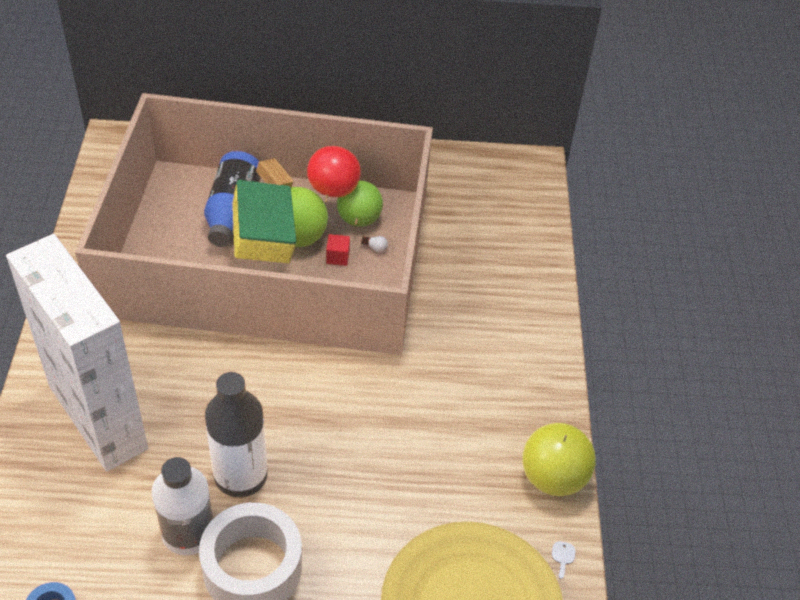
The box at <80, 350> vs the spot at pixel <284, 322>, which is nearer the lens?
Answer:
Of the two, the box at <80, 350> and the spot at pixel <284, 322>, the one nearest the camera is the box at <80, 350>.
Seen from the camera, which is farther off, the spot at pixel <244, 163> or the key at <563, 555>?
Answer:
Of the spot at pixel <244, 163> and the key at <563, 555>, the one sitting further away is the spot at pixel <244, 163>.
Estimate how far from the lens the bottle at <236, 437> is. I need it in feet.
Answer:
Looking through the camera, the bottle at <236, 437> is about 3.8 feet away.
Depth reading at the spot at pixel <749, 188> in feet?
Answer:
The photo places the spot at pixel <749, 188> at a depth of 9.0 feet.
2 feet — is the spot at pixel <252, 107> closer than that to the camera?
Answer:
no
